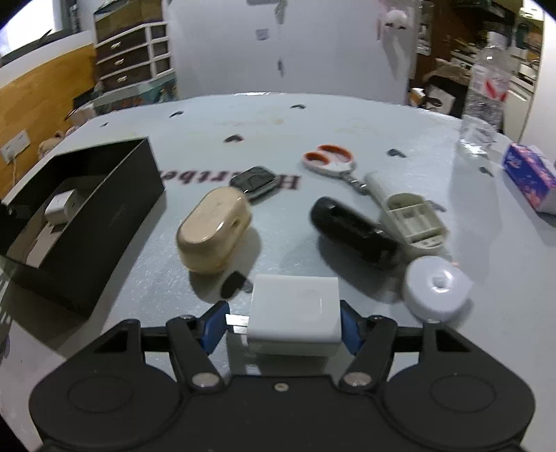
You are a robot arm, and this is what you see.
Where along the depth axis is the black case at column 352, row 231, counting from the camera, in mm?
roughly 171 mm
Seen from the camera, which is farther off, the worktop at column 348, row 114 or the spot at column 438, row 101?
the spot at column 438, row 101
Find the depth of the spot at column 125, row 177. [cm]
roughly 20.6 cm
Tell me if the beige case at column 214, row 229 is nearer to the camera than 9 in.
yes
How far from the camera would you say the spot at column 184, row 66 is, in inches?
roughly 40.1 in
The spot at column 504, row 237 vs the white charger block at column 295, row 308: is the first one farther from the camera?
yes
